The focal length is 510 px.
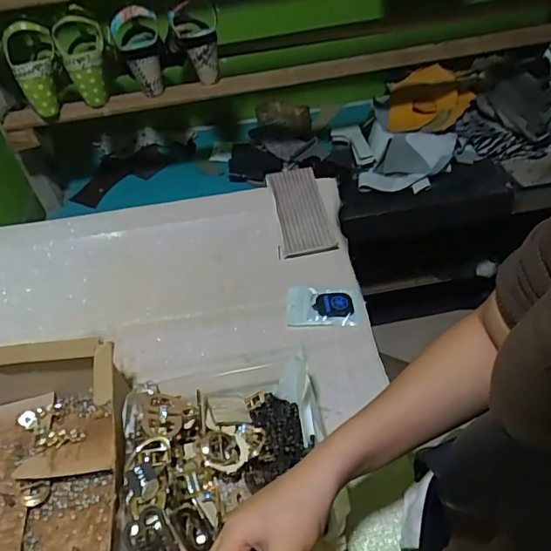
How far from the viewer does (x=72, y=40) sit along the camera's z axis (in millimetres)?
878

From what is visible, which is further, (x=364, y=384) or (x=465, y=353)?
(x=364, y=384)

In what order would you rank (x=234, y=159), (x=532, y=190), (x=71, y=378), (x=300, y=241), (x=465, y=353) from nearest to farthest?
(x=465, y=353) < (x=71, y=378) < (x=300, y=241) < (x=532, y=190) < (x=234, y=159)

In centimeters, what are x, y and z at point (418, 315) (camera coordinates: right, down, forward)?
(41.1, 11.4, 147.2)

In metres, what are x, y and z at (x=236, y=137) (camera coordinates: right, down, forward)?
(-0.093, -0.330, 1.223)

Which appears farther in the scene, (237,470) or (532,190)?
(532,190)

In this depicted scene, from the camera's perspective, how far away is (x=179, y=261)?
76.1cm

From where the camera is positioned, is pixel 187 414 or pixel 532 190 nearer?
pixel 187 414

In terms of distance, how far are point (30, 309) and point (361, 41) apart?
0.786 metres

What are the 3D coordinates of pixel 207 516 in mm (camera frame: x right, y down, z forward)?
(-62, 223, 474)

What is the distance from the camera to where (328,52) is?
1008mm

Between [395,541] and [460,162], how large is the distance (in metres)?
0.746

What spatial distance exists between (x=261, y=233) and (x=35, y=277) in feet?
1.138

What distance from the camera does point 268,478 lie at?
510mm

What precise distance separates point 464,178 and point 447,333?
2.097 feet

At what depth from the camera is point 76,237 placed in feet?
2.604

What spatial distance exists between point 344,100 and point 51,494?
39.92 inches

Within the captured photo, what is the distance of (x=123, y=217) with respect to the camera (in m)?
0.813

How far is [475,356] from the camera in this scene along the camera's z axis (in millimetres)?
409

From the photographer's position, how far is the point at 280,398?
58.6 centimetres

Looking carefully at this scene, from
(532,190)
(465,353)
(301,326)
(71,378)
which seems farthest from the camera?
(532,190)

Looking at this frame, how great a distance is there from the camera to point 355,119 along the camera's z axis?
116.2cm

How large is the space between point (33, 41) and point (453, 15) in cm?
82.5
